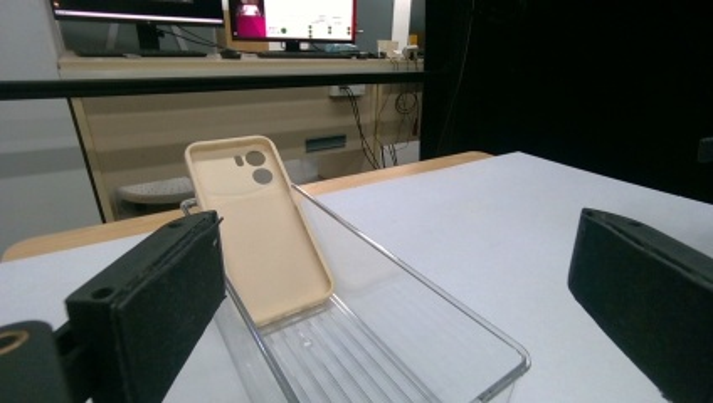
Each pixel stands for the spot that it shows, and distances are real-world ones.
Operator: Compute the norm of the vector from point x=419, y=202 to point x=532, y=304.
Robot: 21.7 cm
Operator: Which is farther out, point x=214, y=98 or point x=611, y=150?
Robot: point x=214, y=98
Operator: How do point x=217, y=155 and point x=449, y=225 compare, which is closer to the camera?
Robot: point x=217, y=155
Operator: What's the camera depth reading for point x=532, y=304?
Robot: 30.4 cm
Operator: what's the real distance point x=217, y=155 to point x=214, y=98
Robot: 115.1 cm
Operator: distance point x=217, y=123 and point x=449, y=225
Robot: 120.2 cm
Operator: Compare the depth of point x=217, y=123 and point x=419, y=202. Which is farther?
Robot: point x=217, y=123
